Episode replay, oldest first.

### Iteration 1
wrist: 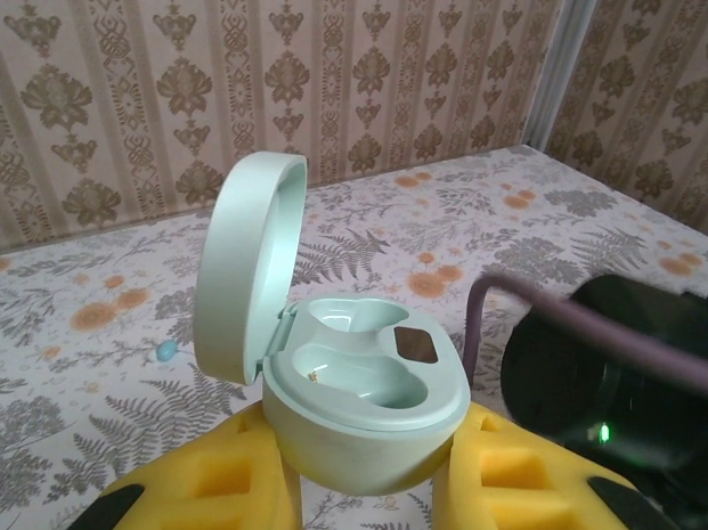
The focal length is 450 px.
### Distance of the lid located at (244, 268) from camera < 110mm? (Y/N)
Y


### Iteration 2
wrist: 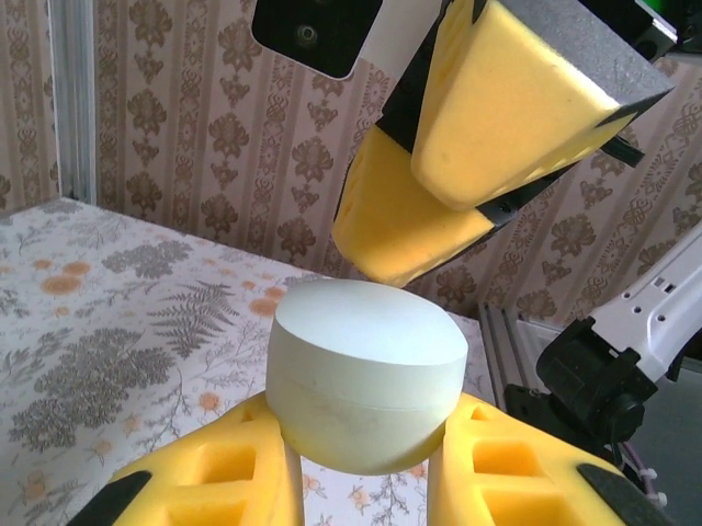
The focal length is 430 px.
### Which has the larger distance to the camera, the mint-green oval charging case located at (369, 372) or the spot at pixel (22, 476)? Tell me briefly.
The spot at pixel (22, 476) is further away.

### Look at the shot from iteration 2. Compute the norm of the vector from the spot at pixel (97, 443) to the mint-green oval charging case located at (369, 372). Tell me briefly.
Roughly 365mm in a straight line.

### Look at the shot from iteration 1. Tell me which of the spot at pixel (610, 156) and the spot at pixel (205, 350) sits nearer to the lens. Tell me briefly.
The spot at pixel (205, 350) is nearer.


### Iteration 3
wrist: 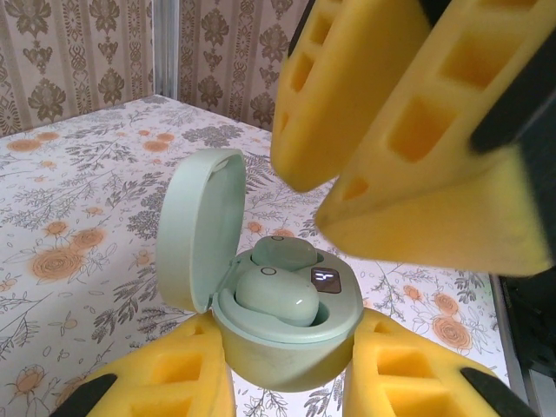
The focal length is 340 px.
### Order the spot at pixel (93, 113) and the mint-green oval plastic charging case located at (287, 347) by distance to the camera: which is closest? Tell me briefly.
The mint-green oval plastic charging case located at (287, 347) is nearer.

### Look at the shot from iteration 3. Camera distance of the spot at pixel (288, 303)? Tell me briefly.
I'd say 79mm.

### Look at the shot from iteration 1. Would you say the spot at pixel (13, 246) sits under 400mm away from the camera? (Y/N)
N

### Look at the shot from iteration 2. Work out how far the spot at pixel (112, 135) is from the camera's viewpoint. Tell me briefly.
714mm.

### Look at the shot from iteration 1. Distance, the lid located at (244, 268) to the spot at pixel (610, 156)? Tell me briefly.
Roughly 958mm.

